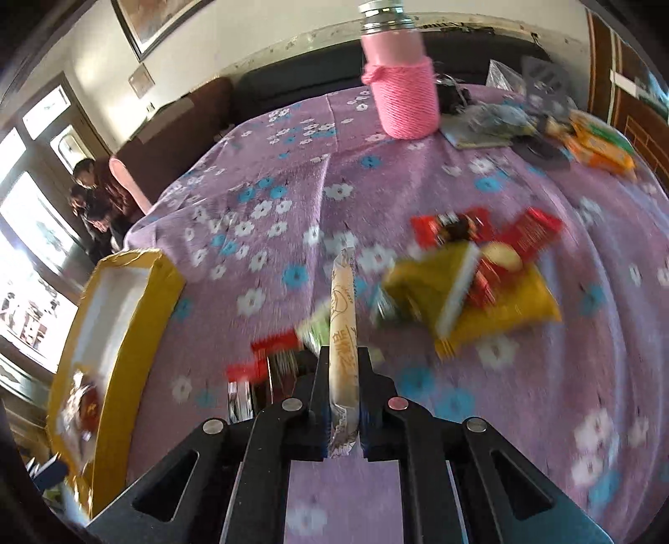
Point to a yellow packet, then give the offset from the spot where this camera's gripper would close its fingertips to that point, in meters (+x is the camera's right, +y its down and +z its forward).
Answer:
(501, 309), offset (0.084, -0.025, -0.012)

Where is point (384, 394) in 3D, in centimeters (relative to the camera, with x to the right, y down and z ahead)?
(1.6, 3.8, 8.7)

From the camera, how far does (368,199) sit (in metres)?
0.22

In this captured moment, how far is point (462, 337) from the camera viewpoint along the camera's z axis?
12.8 cm

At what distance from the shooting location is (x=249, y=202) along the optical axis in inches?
10.65

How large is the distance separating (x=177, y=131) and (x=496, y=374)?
162.2 centimetres

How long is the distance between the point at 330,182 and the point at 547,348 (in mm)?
236

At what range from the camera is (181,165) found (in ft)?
3.68

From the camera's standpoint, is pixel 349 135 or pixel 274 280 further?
pixel 349 135

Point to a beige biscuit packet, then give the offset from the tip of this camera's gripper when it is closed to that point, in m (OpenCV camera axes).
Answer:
(343, 318), offset (0.000, -0.024, -0.019)

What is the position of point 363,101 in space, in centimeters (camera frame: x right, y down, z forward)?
(4.0, -33.8, 37.6)

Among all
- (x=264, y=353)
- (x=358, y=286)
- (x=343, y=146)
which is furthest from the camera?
(x=343, y=146)

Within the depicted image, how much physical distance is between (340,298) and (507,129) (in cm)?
30.1

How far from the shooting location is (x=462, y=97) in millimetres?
258

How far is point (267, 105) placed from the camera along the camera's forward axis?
3.891 feet

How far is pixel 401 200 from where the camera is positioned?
213mm

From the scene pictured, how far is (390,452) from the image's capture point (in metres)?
0.07

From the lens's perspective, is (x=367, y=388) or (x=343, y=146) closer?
(x=367, y=388)

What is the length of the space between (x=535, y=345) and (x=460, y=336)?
0.06 meters
